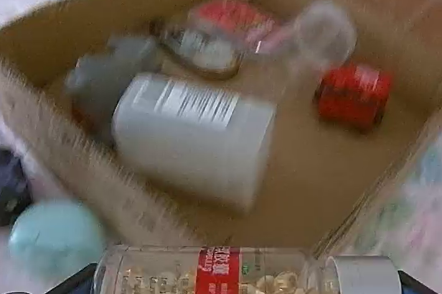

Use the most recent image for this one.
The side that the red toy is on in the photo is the right.
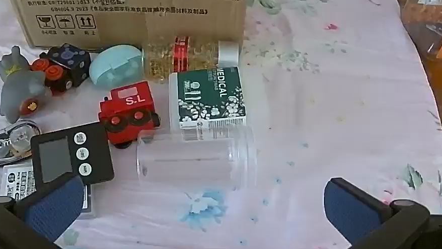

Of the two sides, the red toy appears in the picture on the left.
